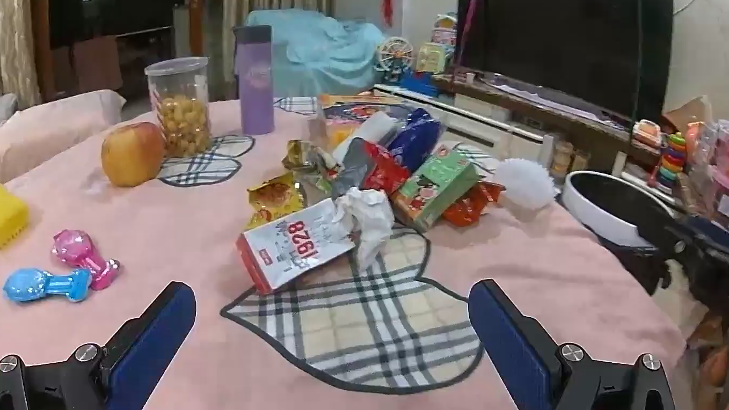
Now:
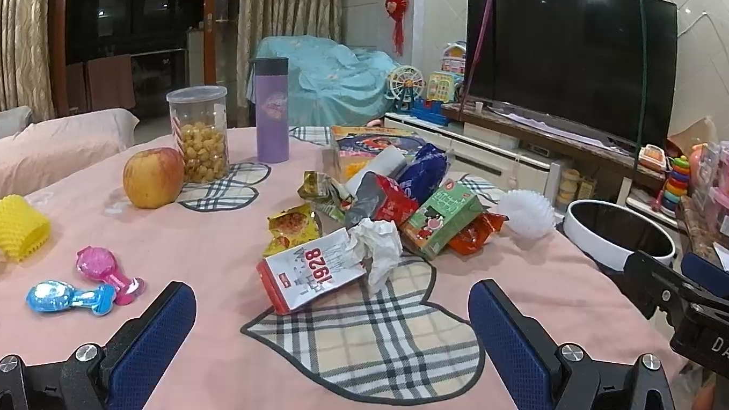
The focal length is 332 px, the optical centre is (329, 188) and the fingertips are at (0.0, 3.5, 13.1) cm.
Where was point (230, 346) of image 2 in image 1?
[211, 330]
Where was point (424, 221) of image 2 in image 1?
[416, 190]
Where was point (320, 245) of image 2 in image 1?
[304, 217]
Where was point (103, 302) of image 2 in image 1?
[79, 288]
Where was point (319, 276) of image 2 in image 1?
[303, 251]
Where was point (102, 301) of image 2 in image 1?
[78, 286]
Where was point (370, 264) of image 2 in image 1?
[359, 237]
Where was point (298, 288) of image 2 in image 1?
[280, 264]
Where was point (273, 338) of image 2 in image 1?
[255, 320]
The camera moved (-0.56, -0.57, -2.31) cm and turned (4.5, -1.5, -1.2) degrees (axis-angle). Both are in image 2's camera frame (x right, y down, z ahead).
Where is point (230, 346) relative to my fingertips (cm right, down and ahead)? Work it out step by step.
Match in image 1: (211, 330)
Lens distortion: too large to triangulate
Depth by eye ≈ 22.3 cm
Right of the camera ≈ -7.5 cm
Down from the camera ≈ 12.0 cm
From the fingertips = (right, down, depth) - fingertips = (-7.5, 12.0, 22.3) - (0.0, 3.5, 13.1) = (-7.5, 8.5, 9.2) cm
Would the fingertips close on that exact spot? no
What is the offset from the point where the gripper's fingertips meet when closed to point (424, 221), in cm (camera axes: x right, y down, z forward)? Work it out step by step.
Match in image 1: (416, 190)
Lens distortion: small
With the camera's turn undone = (416, 190) rotated by (-4.5, 1.5, 1.2) degrees = (425, 218)
Shift in y = 218 - 221 = -3 px, too small to triangulate
Depth by eye ≈ 35.4 cm
Right of the camera ≈ 10.4 cm
Down from the camera ≈ 3.6 cm
From the fingertips = (right, down, depth) - fingertips = (10.4, 3.6, 35.4) - (0.0, 3.5, 13.1) = (10.4, 0.1, 22.3) cm
Would the fingertips close on that exact spot? no
